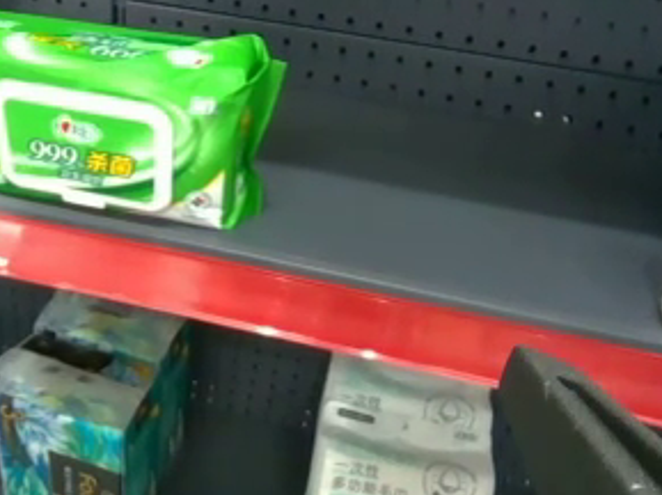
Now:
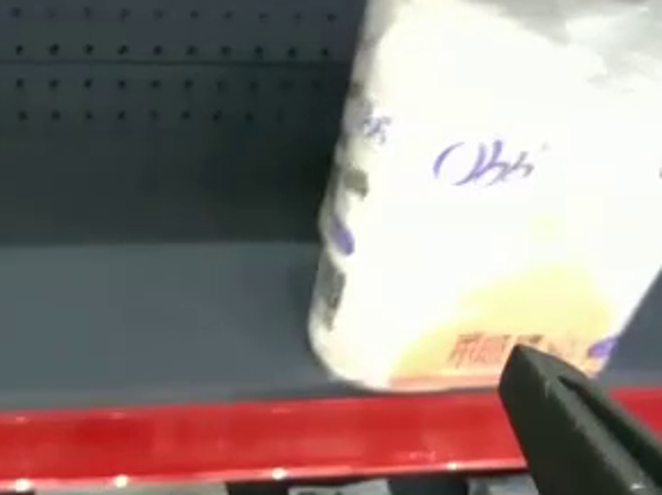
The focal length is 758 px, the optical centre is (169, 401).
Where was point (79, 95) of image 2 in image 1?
[475, 85]
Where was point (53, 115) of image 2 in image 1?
[446, 99]
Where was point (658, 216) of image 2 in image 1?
out of view
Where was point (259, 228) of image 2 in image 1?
[623, 221]
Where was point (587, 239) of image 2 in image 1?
out of view
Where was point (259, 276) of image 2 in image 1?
[619, 256]
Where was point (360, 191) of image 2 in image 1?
out of view
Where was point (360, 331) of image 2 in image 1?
out of view
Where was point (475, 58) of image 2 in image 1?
out of view
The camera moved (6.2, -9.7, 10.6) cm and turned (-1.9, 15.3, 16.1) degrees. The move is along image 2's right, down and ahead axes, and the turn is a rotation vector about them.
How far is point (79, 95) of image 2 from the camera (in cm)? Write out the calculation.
In image 1: (475, 85)
Lens distortion: small
With the camera's turn undone = (475, 85) rotated by (1.9, -15.3, -16.1) degrees = (166, 30)
Parallax in x = 166 - 79 = 87 px
Pixels from centre = 166 - 169 = -3 px
Depth = (focal length * move right - pixels from centre * move ahead) / parallax = (758 * 6.2 - (-3) * 10.6) / 87 = (4699.6 - (-31.8)) / 87 = 4731.4 / 87 = 54.4 cm
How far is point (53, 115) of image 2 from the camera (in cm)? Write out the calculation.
In image 1: (446, 99)
Lens distortion: small
With the camera's turn undone = (446, 99) rotated by (1.9, -15.3, -16.1) degrees = (144, 48)
Parallax in x = 144 - 53 = 91 px
Pixels from centre = 144 - 169 = -25 px
Depth = (focal length * move right - pixels from centre * move ahead) / parallax = (758 * 6.2 - (-25) * 10.6) / 91 = (4699.6 - (-265)) / 91 = 4964.6 / 91 = 54.6 cm
